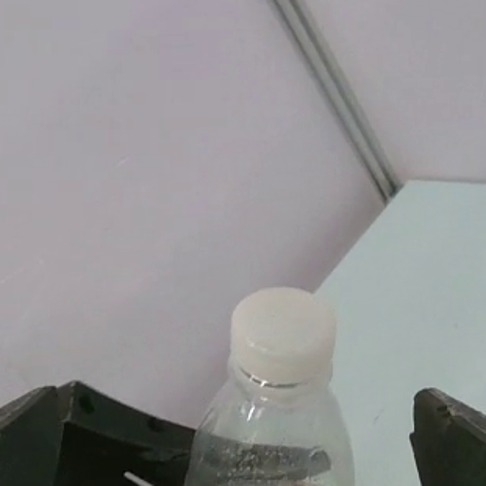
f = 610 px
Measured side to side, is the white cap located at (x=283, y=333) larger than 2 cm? yep
